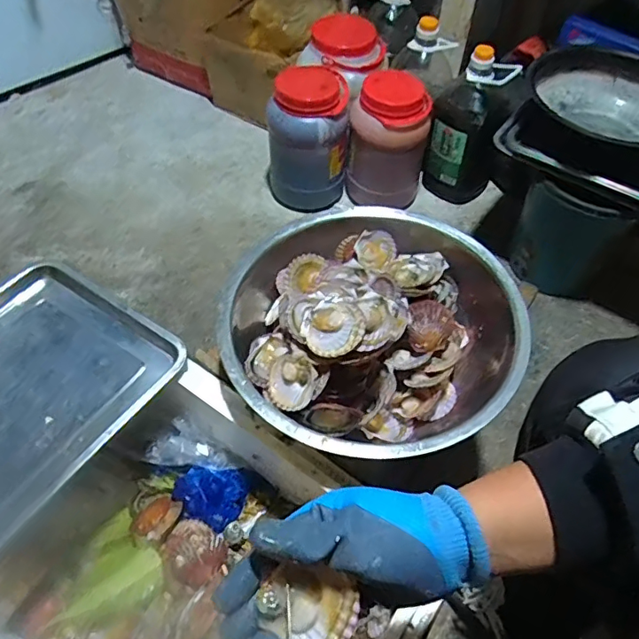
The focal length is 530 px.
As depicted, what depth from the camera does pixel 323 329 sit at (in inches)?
23.50

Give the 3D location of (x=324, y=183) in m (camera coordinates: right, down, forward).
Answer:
(0.015, -0.313, 1.239)

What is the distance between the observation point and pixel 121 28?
5.345ft

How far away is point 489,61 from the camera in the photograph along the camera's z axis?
110.8cm

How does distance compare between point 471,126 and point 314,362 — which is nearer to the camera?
point 314,362

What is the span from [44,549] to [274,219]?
0.802 metres

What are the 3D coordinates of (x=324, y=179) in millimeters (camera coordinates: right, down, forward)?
(15, -321, 1231)

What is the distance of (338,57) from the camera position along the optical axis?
119.8 centimetres

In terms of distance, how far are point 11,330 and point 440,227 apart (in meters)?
0.594

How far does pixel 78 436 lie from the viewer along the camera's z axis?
64.2cm

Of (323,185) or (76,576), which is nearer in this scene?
(76,576)

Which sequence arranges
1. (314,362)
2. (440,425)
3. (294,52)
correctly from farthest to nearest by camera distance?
(294,52) → (440,425) → (314,362)

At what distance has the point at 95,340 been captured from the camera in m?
0.710

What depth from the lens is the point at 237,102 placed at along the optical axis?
1.486 meters

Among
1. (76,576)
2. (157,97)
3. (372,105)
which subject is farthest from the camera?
(157,97)

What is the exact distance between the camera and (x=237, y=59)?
4.411ft

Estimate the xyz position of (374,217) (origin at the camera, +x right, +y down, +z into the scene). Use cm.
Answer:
(8.1, -14.6, 76.4)

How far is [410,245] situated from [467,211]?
56.9cm

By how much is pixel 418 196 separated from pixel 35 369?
964 millimetres

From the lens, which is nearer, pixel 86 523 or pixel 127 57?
pixel 86 523

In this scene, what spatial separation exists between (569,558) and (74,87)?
5.895 ft

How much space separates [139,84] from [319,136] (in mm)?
833

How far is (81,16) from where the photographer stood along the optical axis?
1546 mm
